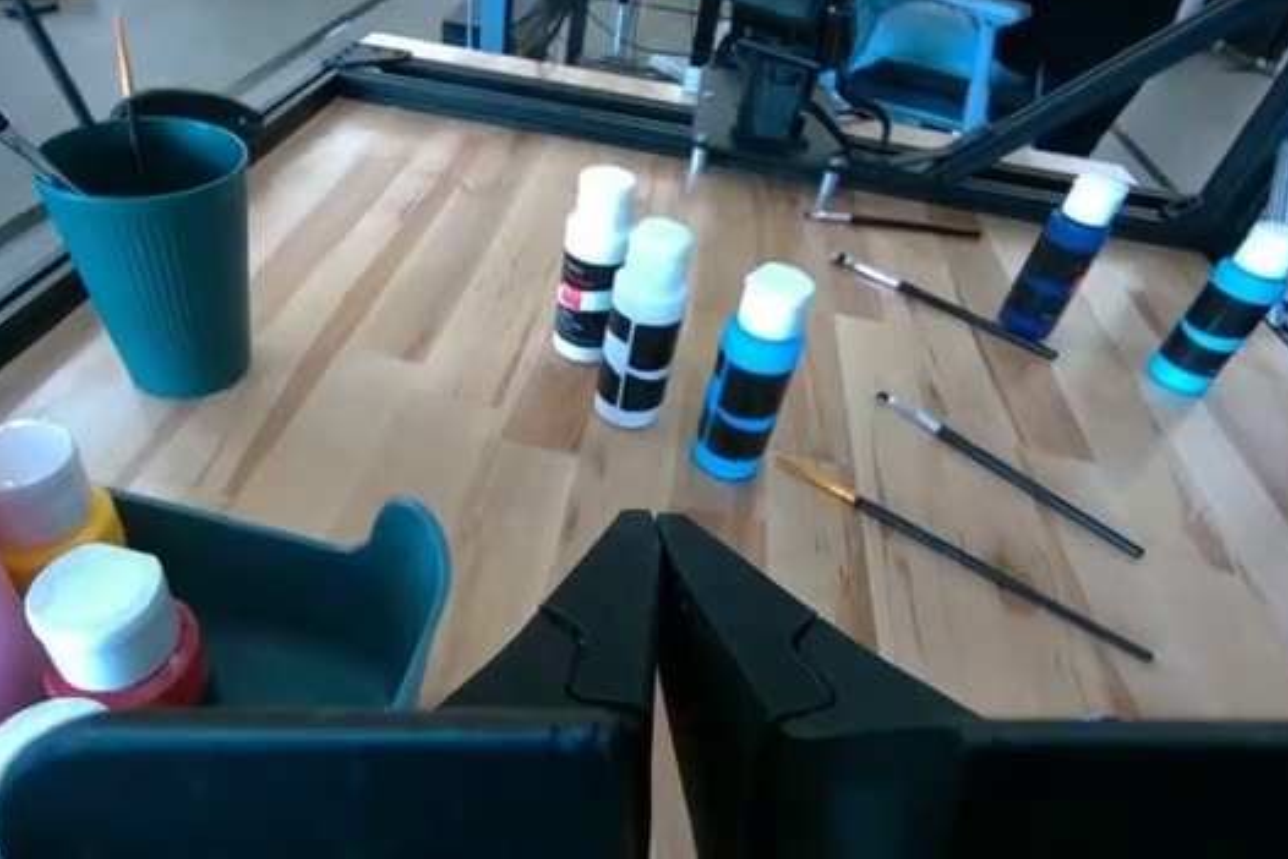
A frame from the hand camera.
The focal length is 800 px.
- the teal cup range from camera: 31 cm
- the teal cup size along longest axis: 12 cm
